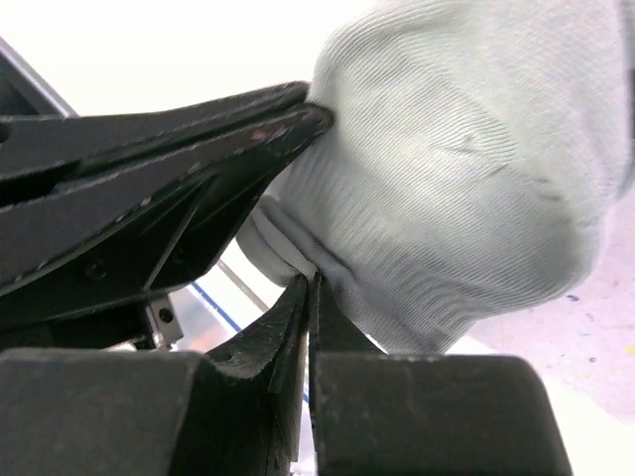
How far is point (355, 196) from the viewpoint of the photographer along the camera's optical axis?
0.380ft

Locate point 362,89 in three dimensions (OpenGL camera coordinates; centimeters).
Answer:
(0.9, 3.6, -9.4)

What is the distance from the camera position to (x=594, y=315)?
0.10 metres

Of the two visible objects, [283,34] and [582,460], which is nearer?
[283,34]

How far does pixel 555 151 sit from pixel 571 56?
0.67 inches

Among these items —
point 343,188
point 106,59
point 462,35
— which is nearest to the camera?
point 462,35

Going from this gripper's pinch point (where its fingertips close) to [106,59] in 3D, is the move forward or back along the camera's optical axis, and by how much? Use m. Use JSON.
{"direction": "forward", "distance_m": 0.047}

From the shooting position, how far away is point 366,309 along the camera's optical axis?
0.14m

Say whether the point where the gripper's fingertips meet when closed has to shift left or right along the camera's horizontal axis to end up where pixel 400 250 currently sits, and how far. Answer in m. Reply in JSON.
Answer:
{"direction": "right", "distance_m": 0.027}

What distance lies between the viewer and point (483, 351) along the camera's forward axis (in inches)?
5.30

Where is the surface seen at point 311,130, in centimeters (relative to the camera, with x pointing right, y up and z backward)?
(-0.4, 2.9, -10.7)

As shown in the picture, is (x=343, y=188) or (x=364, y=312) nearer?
(x=343, y=188)

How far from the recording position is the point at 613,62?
6.1cm

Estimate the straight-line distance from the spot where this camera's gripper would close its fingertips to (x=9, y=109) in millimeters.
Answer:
333

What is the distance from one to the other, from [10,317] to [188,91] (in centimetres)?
10.7

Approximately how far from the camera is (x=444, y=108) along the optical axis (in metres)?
0.09

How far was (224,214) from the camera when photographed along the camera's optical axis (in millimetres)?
134

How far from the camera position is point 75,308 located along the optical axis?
0.11 meters

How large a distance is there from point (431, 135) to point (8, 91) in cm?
37.6

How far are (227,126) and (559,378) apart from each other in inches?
4.80

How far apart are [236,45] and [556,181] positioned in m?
0.10

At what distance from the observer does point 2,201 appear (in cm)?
8.9

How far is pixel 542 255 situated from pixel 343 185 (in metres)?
0.06

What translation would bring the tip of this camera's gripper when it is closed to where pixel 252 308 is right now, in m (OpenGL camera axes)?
(-0.047, -0.033, -0.129)

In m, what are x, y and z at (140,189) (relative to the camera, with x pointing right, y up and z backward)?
(-0.044, 0.011, -0.092)

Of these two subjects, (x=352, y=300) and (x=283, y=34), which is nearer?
(x=283, y=34)

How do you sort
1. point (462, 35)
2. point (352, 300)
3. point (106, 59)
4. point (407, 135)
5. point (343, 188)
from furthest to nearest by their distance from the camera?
point (106, 59) > point (352, 300) > point (343, 188) > point (407, 135) > point (462, 35)
